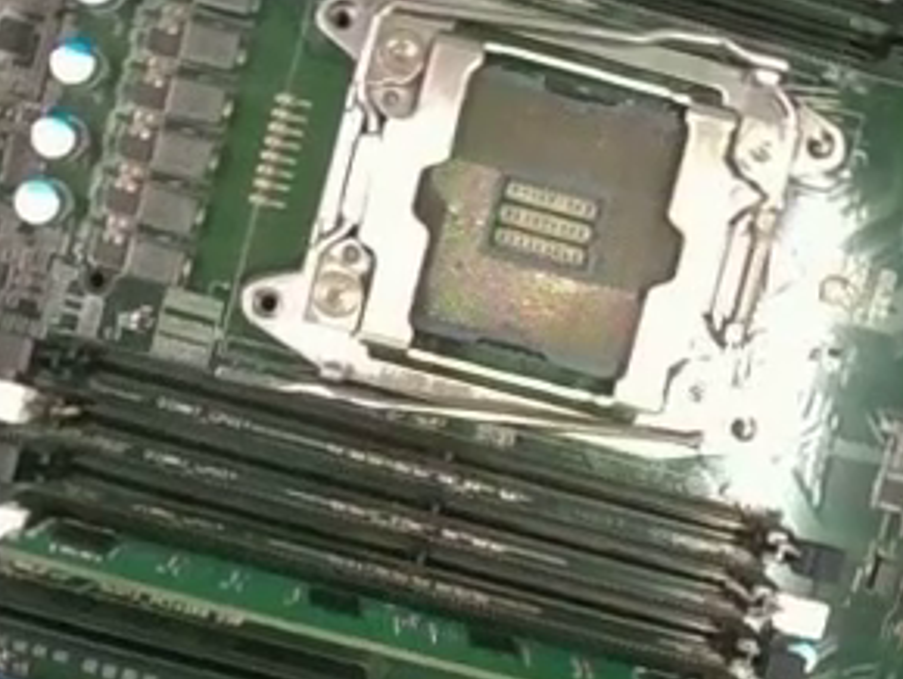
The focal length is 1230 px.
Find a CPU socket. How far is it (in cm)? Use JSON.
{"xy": [558, 191], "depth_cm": 23.4}
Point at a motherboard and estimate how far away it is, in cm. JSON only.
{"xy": [434, 207], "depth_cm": 23.3}
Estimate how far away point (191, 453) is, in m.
0.233
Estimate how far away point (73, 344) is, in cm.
22.8
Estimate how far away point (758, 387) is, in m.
0.237
